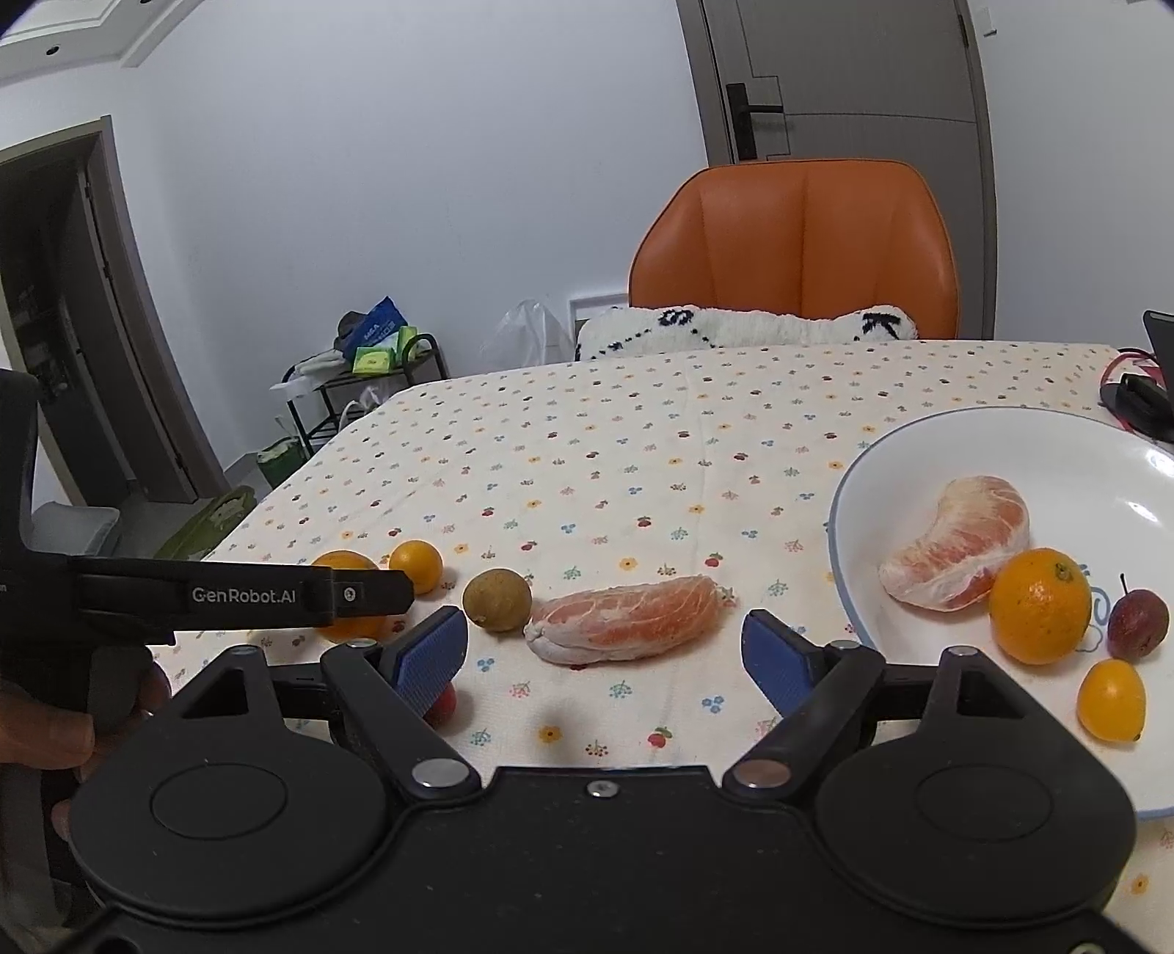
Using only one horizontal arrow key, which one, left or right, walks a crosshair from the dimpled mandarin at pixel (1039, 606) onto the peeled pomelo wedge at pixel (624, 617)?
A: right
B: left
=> B
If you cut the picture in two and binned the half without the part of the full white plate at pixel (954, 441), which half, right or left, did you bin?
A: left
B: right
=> A
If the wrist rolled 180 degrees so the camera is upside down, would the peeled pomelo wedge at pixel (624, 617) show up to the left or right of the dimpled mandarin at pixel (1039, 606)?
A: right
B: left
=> A
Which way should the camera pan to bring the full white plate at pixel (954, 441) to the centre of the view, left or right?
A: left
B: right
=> B
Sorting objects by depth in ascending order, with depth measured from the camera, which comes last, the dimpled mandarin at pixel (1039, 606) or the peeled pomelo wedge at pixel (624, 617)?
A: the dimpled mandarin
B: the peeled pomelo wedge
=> B
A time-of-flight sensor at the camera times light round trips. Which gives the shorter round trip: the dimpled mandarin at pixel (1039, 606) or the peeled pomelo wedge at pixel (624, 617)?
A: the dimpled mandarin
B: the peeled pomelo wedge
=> A
